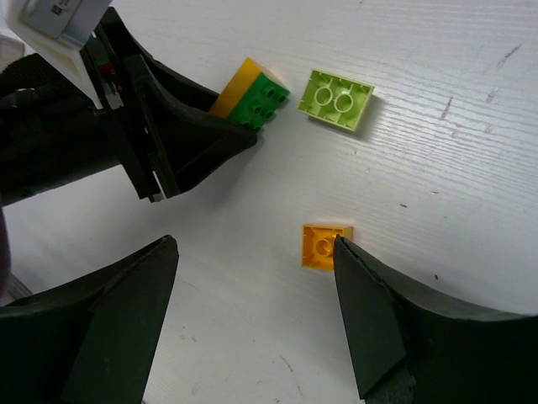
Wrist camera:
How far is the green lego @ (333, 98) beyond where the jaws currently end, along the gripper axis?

123 millimeters

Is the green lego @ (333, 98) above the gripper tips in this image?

yes

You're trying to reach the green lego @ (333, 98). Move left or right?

right

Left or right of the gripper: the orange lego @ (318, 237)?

right

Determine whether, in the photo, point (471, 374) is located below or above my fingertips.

below

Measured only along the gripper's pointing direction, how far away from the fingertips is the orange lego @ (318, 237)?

55 millimeters

